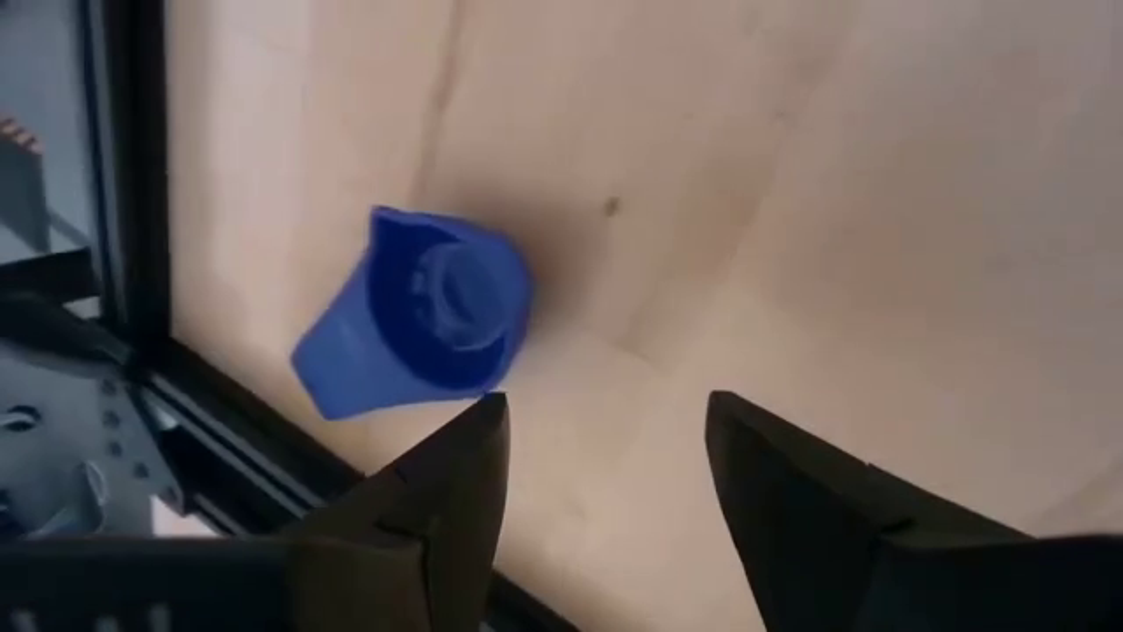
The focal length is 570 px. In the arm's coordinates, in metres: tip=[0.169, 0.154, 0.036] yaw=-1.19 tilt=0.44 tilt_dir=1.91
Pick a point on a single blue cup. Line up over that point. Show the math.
Single blue cup: at (422, 320)
Spot straight below the gripper: (685, 337)
Gap right in the picture ≈ -0.084 m
Gap up in the picture ≈ -0.004 m
Picture right, in the arm's axes = (cos(yaw), sin(yaw)) = (cos(-1.19), sin(-1.19)) = (0.372, -0.928)
Picture up, in the arm's axes = (-sin(yaw), cos(yaw)) = (0.928, 0.372)
Move = gap right × picture right + gap up × picture up = -0.084 × (0.372, -0.928) + (-0.004) × (0.928, 0.372) = (-0.035, 0.076) m
Target = tip + move = (0.169, 0.154) + (-0.035, 0.076) = (0.134, 0.230) m
Distance to move = √((-0.035)² + 0.076²) = 0.084 m
Already lined up (within 0.02 m)? 0.084 ≥ 0.02, so no
